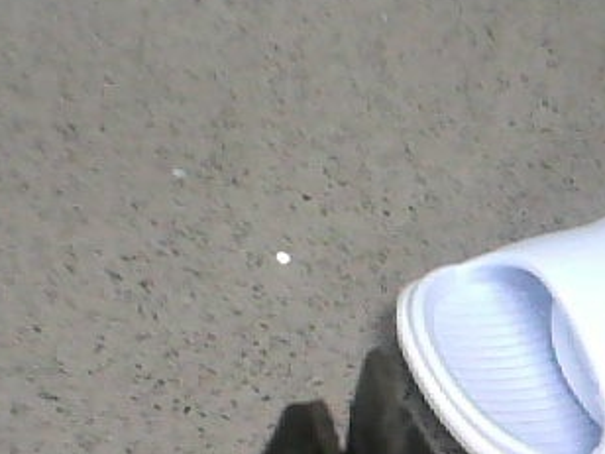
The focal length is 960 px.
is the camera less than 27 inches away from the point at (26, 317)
Yes

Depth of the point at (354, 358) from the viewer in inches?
13.0 inches

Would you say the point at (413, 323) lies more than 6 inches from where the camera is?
Yes

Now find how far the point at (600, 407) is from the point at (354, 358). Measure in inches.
3.3 inches

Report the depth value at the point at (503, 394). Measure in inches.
11.8 inches

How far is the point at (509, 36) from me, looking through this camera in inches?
17.9 inches

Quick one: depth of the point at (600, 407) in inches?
11.7 inches

